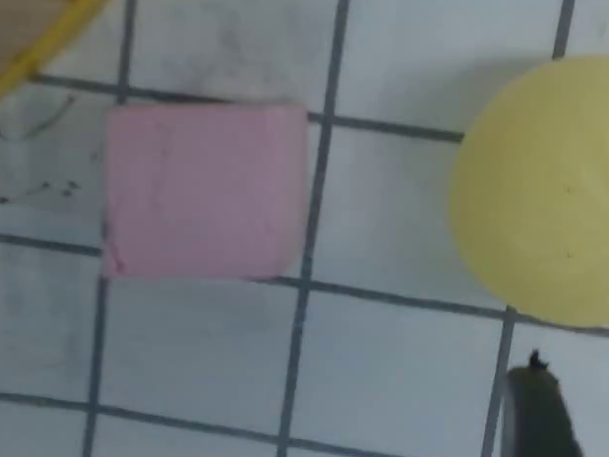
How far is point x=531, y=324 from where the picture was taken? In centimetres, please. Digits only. 20.1
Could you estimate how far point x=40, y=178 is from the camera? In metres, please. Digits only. 0.214
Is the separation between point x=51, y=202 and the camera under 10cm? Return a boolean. false
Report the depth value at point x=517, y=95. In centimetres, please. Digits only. 16.7
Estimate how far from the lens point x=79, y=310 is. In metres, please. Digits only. 0.218
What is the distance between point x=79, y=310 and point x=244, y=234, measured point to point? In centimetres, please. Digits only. 6.7
